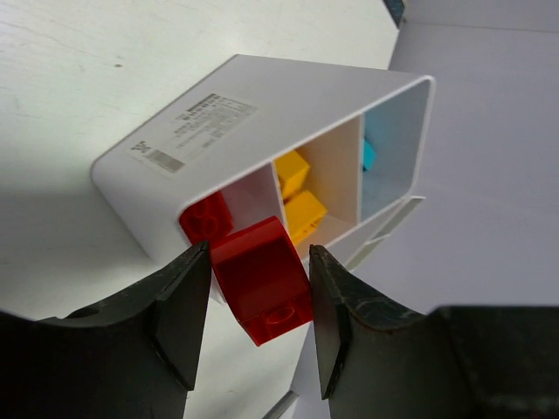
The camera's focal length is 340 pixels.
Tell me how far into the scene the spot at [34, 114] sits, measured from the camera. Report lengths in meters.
It's roughly 0.153 meters from the lens.

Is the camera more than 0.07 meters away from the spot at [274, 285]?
yes

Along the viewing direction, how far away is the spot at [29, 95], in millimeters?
Looks like 149 millimeters.

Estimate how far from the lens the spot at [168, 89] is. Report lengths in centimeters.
Maybe 20.7 centimeters.

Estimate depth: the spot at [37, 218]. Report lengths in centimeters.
16.9 centimeters from the camera.

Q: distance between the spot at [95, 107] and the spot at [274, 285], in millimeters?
About 130 millimeters apart.

